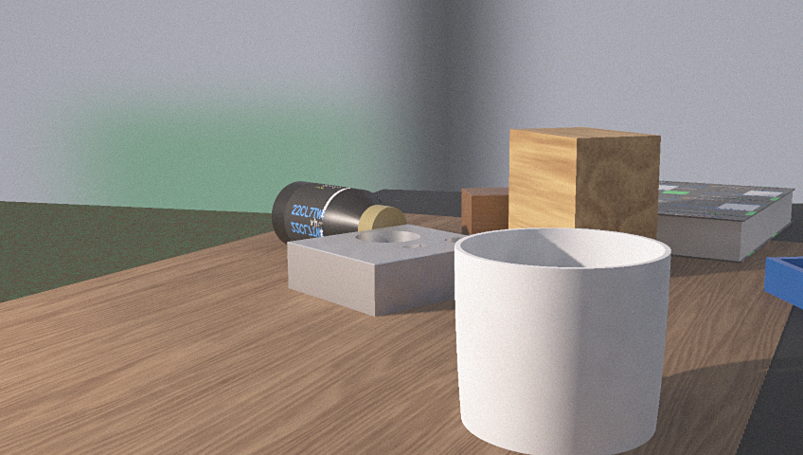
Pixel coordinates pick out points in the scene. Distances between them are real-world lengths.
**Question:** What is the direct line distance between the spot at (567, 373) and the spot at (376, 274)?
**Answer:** 0.182 m

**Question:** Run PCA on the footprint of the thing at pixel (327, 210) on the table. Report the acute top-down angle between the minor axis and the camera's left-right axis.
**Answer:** 43°

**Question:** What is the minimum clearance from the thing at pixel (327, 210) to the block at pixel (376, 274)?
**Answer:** 0.003 m

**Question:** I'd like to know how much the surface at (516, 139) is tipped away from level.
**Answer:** 90°

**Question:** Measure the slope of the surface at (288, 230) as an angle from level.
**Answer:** 72°

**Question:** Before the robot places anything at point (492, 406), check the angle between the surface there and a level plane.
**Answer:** 86°

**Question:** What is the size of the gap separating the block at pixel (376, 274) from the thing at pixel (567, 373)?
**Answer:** 0.115 m

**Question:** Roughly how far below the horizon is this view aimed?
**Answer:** 10°

